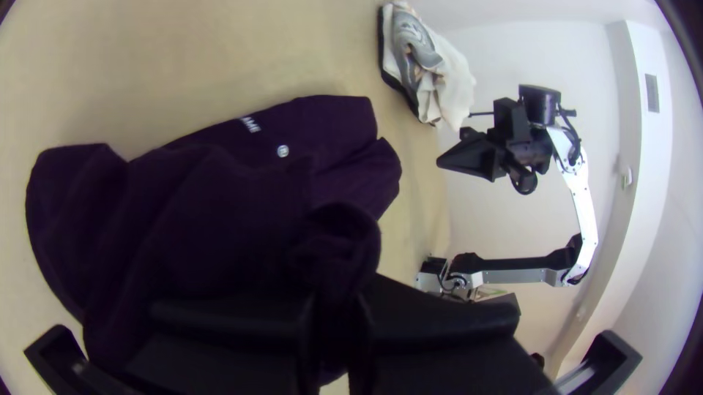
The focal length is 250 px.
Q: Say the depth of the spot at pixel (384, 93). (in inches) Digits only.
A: 16.4
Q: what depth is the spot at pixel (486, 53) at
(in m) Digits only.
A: 0.990
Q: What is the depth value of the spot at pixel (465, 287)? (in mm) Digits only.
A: 498
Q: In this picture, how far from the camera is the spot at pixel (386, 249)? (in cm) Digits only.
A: 42.7
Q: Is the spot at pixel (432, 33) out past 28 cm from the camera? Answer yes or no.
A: yes
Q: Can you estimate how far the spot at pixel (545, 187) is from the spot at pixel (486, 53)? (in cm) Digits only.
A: 84.1
